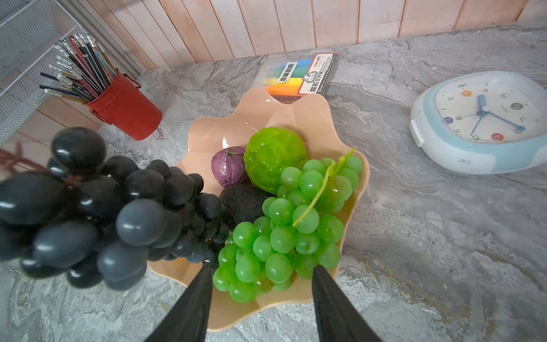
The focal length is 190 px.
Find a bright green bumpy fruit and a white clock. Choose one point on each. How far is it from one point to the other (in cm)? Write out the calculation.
Bright green bumpy fruit: at (276, 148), depth ~ 19.7 cm
White clock: at (479, 116), depth ~ 18.0 cm
Gap across the image ~ 19.2 cm
Depth gap = 19.7 - 18.0 = 1.7 cm
Distance = sqrt(gap across the image**2 + depth gap**2) = sqrt(19.2**2 + 1.7**2) = 19.3 cm
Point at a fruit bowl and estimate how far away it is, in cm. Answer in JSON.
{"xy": [215, 133], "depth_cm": 29.2}
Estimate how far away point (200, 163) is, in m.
0.287
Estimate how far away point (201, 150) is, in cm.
28.9
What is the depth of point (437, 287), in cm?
16.3
